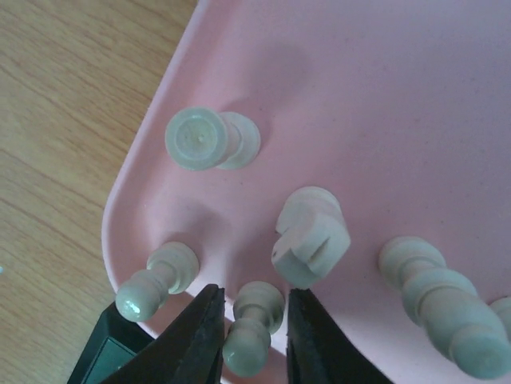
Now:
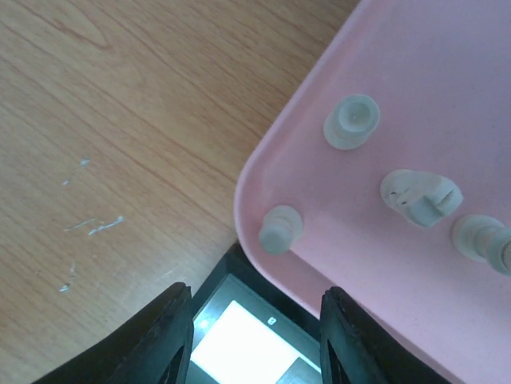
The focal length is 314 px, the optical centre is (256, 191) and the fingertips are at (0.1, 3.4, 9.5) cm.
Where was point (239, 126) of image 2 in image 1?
[112, 147]
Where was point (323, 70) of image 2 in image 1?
[184, 69]
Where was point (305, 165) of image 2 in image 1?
[191, 190]
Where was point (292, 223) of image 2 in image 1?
[174, 265]
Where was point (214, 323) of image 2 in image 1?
out of view
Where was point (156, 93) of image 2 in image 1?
[10, 115]
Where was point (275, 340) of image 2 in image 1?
out of view
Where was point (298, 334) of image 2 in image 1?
out of view
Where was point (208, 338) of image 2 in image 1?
out of view
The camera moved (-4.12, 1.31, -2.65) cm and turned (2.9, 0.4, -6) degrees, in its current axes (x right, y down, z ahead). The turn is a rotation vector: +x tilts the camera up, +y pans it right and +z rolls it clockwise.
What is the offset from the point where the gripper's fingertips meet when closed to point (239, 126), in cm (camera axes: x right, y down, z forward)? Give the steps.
Match in image 1: (112, 147)
Lens distortion: small
With the camera's turn undone = (112, 147) rotated by (-2.9, -0.4, 6) degrees = (115, 148)
Disparity in x = 115 - 239 = -124 px
Pixels from centre = 115 - 256 = -141 px
Depth = (focal length × move right - pixels from centre × move ahead) / disparity = (314 × (-4.12) - (-141) × (-2.65)) / (-124) = (-1293.68 - 373.65) / (-124) = -1667.33 / (-124) = 13.4 cm
Right of the camera = (x - centre x) × depth / focal length = (239 - 256) × 13.4 / 314 = -0.7 cm
Down from the camera = (y - centre y) × depth / focal length = (126 - 191) × 13.4 / 314 = -2.8 cm
From the fingertips = (right, down, depth) - fingertips = (-0.7, -2.8, 13.4) - (0.1, 3.4, 9.5) = (-0.8, -6.2, 3.9) cm
Between the fingers? no
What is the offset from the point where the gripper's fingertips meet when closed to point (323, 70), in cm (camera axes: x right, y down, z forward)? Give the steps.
Match in image 1: (184, 69)
Lens distortion: small
With the camera's turn undone = (184, 69) rotated by (-2.9, -0.4, 6) degrees = (195, 80)
Disparity in x = 195 - 323 = -128 px
Pixels from centre = 195 - 256 = -61 px
Depth = (focal length × move right - pixels from centre × move ahead) / disparity = (314 × (-4.12) - (-61) × (-2.65)) / (-128) = (-1293.68 - 161.65) / (-128) = -1455.33 / (-128) = 11.4 cm
Right of the camera = (x - centre x) × depth / focal length = (323 - 256) × 11.4 / 314 = 2.4 cm
Down from the camera = (y - centre y) × depth / focal length = (70 - 191) × 11.4 / 314 = -4.4 cm
From the fingertips = (right, down, depth) - fingertips = (2.4, -4.4, 11.4) - (0.1, 3.4, 9.5) = (2.3, -7.8, 1.9) cm
Between the fingers? no
